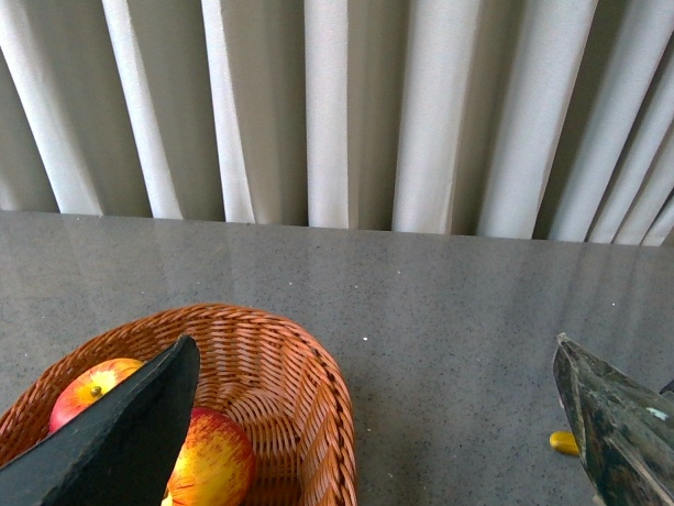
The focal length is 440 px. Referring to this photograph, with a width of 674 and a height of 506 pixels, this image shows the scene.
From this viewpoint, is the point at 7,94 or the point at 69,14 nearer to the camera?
the point at 69,14

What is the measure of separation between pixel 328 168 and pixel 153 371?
0.569m

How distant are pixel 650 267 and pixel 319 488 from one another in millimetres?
559

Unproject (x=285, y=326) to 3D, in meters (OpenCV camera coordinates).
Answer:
(-0.044, 0.062, 0.372)

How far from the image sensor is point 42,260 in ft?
1.977

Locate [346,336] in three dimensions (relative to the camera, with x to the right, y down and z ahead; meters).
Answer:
(0.010, 0.090, 0.473)

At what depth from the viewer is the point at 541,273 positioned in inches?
22.96

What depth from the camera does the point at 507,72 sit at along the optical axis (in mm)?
572

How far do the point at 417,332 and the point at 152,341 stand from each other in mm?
269

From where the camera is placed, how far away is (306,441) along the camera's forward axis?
1.077ft

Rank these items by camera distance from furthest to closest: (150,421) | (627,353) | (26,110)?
(26,110), (627,353), (150,421)

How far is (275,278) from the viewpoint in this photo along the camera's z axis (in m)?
0.563

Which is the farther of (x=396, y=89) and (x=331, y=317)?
(x=396, y=89)

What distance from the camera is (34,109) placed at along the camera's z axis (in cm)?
61.4

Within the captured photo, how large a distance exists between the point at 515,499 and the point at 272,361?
0.217 metres

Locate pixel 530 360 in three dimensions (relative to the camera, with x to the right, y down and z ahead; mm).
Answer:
(198, 110, 447)

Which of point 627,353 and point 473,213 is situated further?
point 473,213

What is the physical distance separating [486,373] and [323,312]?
0.186 metres

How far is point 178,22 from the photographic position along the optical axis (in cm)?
57.8

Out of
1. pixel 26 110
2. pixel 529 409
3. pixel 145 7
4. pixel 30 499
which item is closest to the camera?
pixel 30 499

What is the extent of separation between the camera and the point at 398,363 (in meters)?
0.439

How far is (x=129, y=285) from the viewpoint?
21.67 inches

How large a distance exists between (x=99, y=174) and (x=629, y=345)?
75.8 centimetres
